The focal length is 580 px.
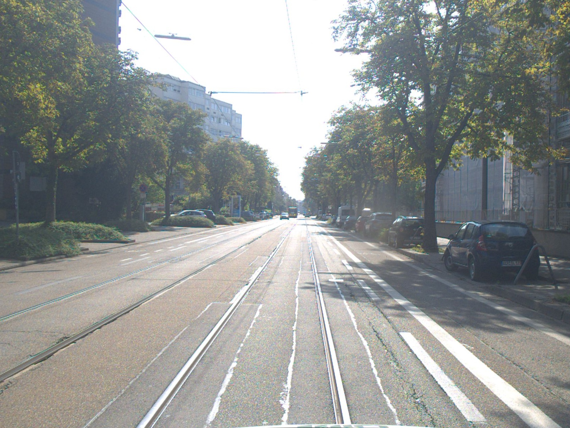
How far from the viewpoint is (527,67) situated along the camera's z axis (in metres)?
12.1

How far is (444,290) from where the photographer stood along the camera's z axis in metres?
12.6

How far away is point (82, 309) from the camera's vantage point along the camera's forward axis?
30.6 feet

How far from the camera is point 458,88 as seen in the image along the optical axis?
68.3 feet

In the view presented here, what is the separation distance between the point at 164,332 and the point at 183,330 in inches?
9.4

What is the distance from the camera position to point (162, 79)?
27.6m

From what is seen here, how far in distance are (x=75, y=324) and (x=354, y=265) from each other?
10.5 m

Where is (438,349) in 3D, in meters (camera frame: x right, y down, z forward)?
(1.79, 1.51, 6.67)

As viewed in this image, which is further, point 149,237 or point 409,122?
point 149,237

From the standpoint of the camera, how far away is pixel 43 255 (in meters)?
18.6

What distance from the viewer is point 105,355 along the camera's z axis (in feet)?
20.4

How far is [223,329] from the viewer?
7807mm

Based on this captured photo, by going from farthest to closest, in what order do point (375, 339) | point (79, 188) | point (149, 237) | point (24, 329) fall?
point (79, 188), point (149, 237), point (24, 329), point (375, 339)

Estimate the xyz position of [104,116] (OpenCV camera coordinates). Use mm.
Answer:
(-7964, -4119, 25827)

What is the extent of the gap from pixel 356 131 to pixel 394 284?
100 ft

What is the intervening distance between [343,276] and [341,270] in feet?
4.52

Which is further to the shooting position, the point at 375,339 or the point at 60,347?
the point at 375,339

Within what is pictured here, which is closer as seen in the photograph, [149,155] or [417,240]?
[417,240]

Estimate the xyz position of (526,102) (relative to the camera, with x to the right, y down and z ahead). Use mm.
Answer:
(9112, -4003, 21256)

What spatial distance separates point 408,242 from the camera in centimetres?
2729

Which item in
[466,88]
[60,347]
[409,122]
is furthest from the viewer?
[409,122]

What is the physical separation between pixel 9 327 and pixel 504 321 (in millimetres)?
7038

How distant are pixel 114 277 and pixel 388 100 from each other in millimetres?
16776
